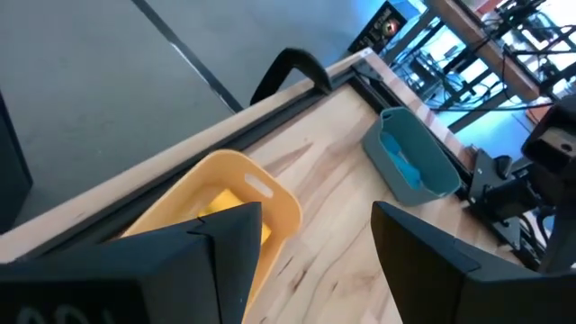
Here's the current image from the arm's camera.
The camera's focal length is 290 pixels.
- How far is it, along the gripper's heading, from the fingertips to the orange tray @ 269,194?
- 6.4 inches.
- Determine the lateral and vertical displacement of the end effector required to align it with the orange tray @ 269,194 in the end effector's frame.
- 1.2 inches to the left, then 2.7 inches down.
